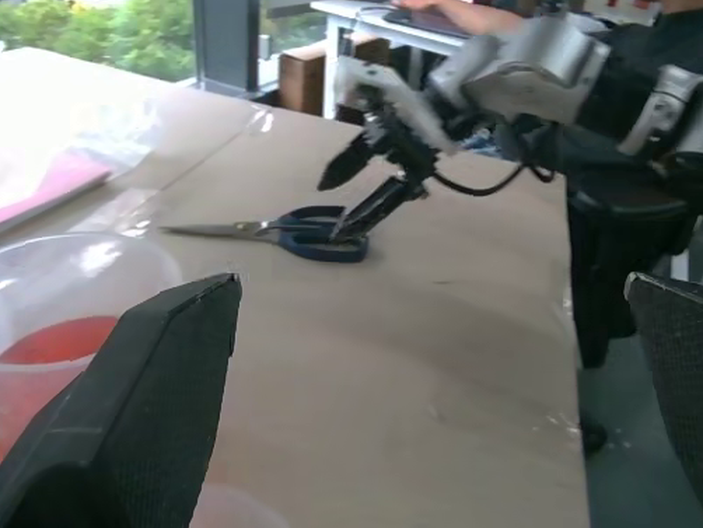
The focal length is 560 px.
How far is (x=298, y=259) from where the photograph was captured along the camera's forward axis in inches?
17.50

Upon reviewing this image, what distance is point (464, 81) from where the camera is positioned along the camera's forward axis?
1.223 ft

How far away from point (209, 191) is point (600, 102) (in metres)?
0.338

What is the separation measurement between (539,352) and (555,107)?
170 millimetres

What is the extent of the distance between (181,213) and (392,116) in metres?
0.208

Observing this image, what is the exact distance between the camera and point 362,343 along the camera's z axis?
37.1 centimetres

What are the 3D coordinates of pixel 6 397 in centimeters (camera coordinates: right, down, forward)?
(-13.8, 5.3, 22.7)

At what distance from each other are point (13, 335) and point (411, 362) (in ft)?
0.725

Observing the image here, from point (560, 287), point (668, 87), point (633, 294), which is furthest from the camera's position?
point (560, 287)

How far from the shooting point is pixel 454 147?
15.72 inches

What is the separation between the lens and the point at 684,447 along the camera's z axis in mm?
78

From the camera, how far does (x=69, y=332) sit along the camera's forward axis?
28.5 cm

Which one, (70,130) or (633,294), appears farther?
(70,130)

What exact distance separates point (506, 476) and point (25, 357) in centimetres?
24.7

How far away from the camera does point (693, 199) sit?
0.367 metres

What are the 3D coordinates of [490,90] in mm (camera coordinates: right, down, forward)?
(93, -117, 367)

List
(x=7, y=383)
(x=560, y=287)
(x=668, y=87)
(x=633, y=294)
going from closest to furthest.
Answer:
1. (x=633, y=294)
2. (x=7, y=383)
3. (x=668, y=87)
4. (x=560, y=287)

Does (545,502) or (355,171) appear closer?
(545,502)

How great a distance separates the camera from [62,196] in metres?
0.465

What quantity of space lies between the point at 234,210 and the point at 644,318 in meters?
0.433

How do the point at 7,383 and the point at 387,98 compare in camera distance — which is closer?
the point at 7,383

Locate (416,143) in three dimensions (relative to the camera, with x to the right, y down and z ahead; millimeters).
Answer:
(46, -85, 389)

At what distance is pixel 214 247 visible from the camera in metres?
0.449
